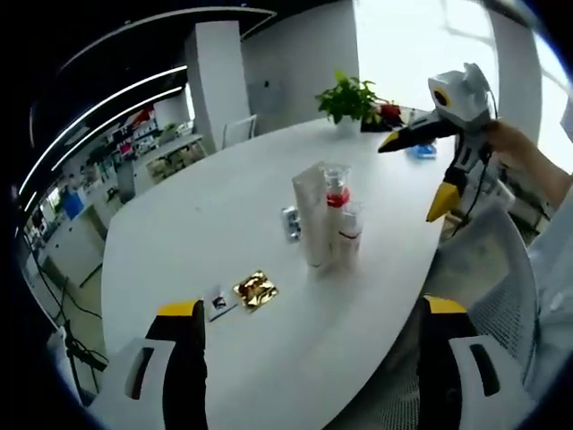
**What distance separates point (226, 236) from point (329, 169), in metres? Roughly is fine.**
Approximately 0.29 m.

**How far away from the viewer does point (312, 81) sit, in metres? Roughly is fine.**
Approximately 2.10 m.

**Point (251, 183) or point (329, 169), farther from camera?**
Point (251, 183).

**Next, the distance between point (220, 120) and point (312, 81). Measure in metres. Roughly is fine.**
Approximately 1.37 m.

